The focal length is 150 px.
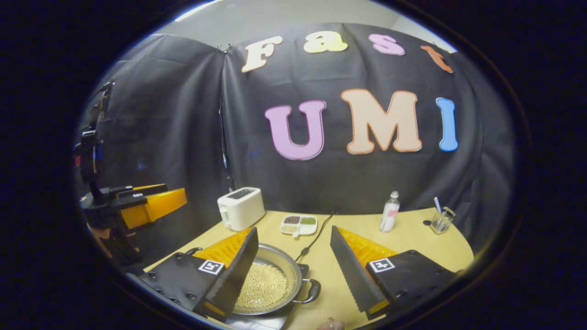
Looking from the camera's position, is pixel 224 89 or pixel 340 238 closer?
pixel 340 238

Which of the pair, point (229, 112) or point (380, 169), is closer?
point (380, 169)

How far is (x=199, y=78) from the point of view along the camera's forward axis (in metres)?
0.491

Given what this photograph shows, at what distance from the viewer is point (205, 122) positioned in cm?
62.3

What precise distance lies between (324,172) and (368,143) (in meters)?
0.247

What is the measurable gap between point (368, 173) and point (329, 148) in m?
0.219

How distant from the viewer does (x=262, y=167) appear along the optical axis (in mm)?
765

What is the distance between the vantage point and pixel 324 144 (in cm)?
63.8

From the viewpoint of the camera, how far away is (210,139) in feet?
2.200

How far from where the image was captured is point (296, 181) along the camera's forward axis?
725mm

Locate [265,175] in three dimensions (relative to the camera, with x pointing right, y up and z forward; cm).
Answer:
(-15.0, -4.1, 77.1)

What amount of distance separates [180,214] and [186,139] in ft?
1.462

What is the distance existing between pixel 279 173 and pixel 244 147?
25.6 cm

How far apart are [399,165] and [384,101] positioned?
326 mm

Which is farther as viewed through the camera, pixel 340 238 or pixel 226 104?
pixel 226 104

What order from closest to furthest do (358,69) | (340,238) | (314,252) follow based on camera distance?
1. (340,238)
2. (314,252)
3. (358,69)

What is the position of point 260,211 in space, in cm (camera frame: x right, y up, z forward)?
(-15.7, -23.0, 66.0)

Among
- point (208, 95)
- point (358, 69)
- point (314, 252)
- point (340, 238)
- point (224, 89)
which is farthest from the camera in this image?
point (224, 89)

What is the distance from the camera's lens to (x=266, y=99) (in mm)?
666

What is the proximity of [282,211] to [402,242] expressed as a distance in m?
0.632

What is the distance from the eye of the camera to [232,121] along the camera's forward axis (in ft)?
2.411

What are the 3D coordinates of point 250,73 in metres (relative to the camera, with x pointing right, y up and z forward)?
(-0.249, 0.628, 0.660)

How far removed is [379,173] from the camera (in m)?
0.586
